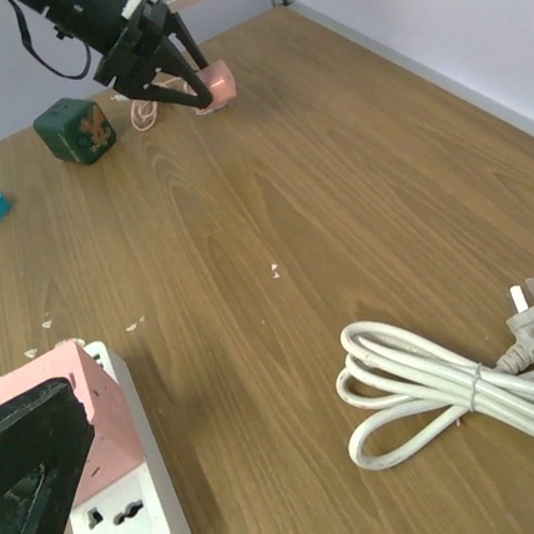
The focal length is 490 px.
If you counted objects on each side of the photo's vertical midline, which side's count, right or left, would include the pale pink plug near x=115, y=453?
left
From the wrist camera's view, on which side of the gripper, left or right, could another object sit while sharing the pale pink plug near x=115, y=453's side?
left
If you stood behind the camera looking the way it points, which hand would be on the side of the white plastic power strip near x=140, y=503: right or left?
left
